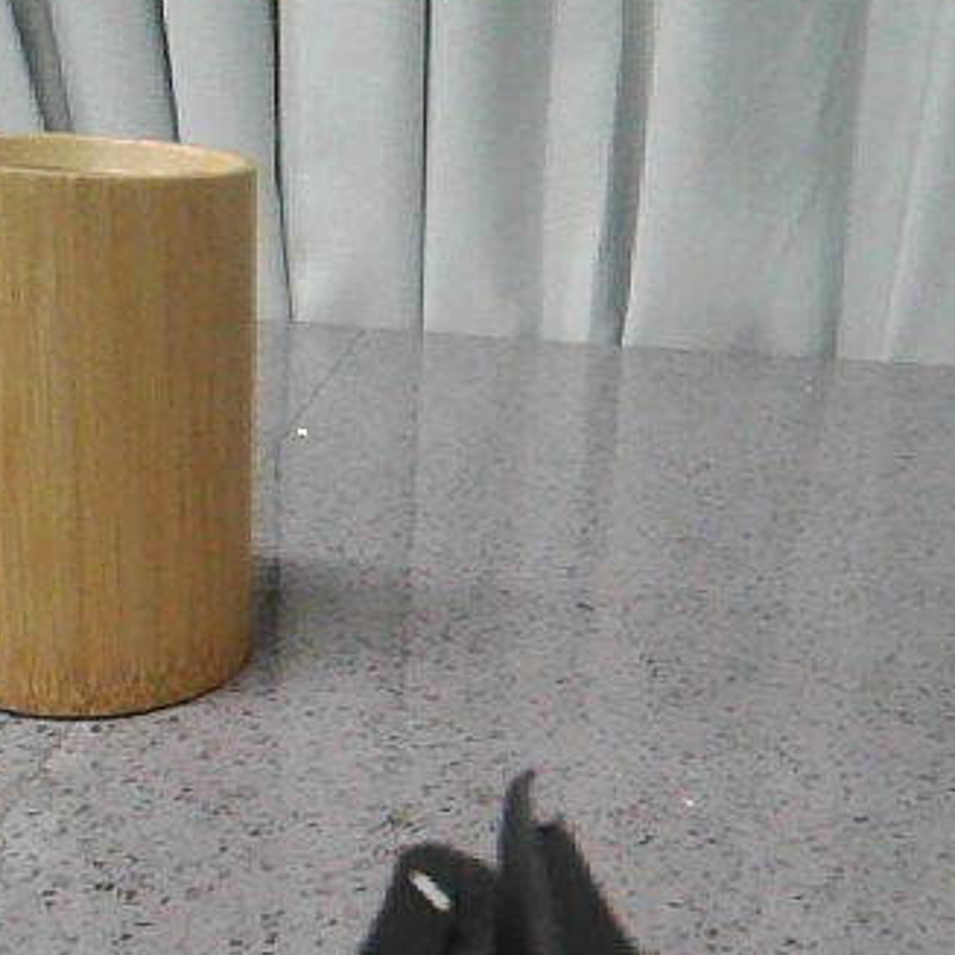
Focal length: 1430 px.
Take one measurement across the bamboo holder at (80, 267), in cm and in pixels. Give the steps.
Physical size ≈ 15.0 cm
Opposite edges: (75, 135), (75, 716)
Size in the image = 716 - 135 = 581 px
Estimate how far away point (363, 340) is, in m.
0.742
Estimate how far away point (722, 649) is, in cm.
40.8
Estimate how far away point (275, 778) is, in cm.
32.8
